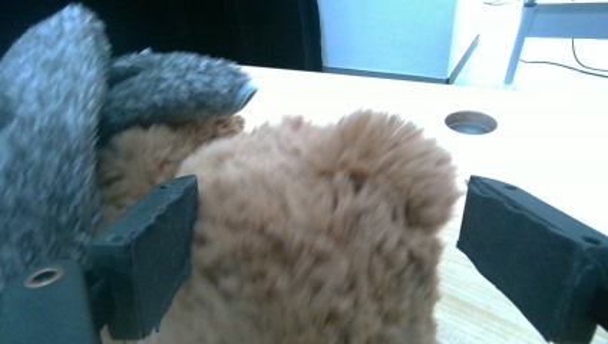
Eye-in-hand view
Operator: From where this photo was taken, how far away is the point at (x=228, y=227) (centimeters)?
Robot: 8.2 cm.
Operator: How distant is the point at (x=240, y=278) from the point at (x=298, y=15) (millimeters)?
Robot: 1717 mm.
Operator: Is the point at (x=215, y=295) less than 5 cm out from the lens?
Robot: No.
